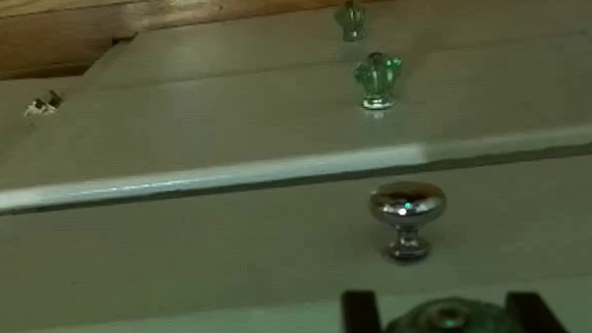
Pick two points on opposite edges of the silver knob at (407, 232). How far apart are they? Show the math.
True span ≈ 3.2 cm
Opposite edges: (407, 181), (407, 262)
Apparent span = 262 - 181 = 81 px
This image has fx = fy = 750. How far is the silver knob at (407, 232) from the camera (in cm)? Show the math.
Distance = focal length · true span / apparent span = 750 · 3.2 / 81 = 29.6 cm
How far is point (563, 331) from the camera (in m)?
0.14
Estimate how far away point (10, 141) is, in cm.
54.4
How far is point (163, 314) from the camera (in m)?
0.29
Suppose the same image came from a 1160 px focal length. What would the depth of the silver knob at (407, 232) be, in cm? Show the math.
Distance = focal length · true span / apparent span = 1160 · 3.2 / 81 = 45.8 cm
